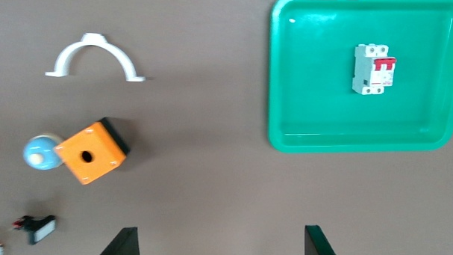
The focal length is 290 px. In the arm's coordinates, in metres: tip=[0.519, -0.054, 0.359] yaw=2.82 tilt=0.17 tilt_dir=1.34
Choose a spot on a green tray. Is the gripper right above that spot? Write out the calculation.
Green tray: at (317, 114)
Going straight down, the gripper lands at: (228, 102)
Offset right in the picture: about 0.159 m
Offset up in the picture: about -0.025 m
Picture right, in the arm's axes = (cos(yaw), sin(yaw)) = (cos(2.82), sin(2.82)) = (-0.949, 0.316)
Picture up, in the arm's axes = (-sin(yaw), cos(yaw)) = (-0.316, -0.949)
Move = offset right * picture right + offset up * picture up = 0.159 * (-0.949, 0.316) + (-0.025) * (-0.316, -0.949) = (-0.143, 0.074) m
Target = tip + move = (0.519, -0.054) + (-0.143, 0.074) = (0.376, 0.020) m
Distance to move = sqrt((-0.143)^2 + 0.074^2) = 0.161 m
Lined up (within 0.02 m)? 0.161 >= 0.02, so no
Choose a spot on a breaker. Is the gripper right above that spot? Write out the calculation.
Breaker: at (374, 63)
Going straight down, the gripper lands at: (228, 102)
Offset right in the picture: about 0.221 m
Offset up in the picture: about 0.070 m
Picture right, in the arm's axes = (cos(yaw), sin(yaw)) = (cos(2.82), sin(2.82)) = (-0.949, 0.316)
Picture up, in the arm's axes = (-sin(yaw), cos(yaw)) = (-0.316, -0.949)
Move = offset right * picture right + offset up * picture up = 0.221 * (-0.949, 0.316) + 0.070 * (-0.316, -0.949) = (-0.232, 0.003) m
Target = tip + move = (0.519, -0.054) + (-0.232, 0.003) = (0.287, -0.051) m
Distance to move = sqrt((-0.232)^2 + 0.003^2) = 0.232 m
Lined up (within 0.02 m)? 0.232 >= 0.02, so no
